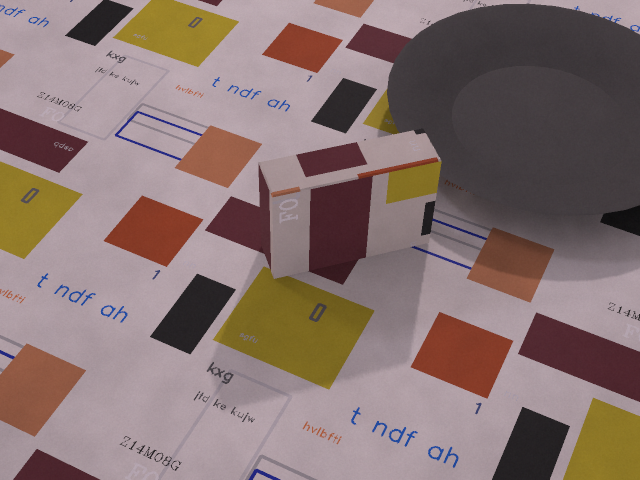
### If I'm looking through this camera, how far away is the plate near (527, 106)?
623 millimetres

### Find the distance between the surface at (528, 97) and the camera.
629 millimetres

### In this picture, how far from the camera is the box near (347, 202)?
507 millimetres

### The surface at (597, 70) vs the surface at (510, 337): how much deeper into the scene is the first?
129 millimetres

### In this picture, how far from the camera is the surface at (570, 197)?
562 millimetres

